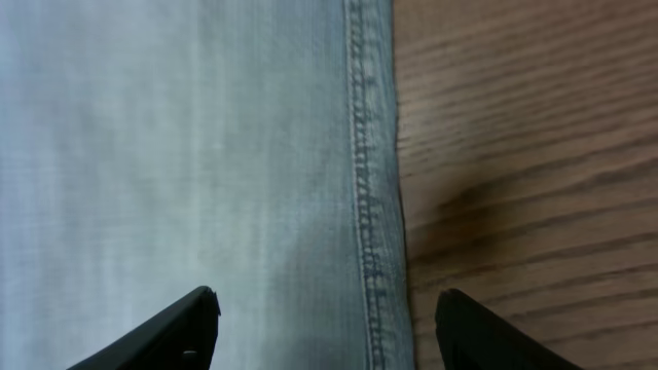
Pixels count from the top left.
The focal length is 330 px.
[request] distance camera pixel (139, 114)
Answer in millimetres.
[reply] About 170 millimetres from the camera.
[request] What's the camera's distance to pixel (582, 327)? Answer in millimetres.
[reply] It's roughly 118 millimetres from the lens.
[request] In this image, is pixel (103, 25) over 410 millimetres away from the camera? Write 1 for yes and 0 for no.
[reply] 0
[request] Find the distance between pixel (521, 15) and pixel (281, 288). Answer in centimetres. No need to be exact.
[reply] Around 15 centimetres.
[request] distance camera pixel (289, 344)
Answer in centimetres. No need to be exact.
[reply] Pixel (289, 344) sits about 15 centimetres away.
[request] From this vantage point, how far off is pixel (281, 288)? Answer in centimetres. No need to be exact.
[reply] 15 centimetres.
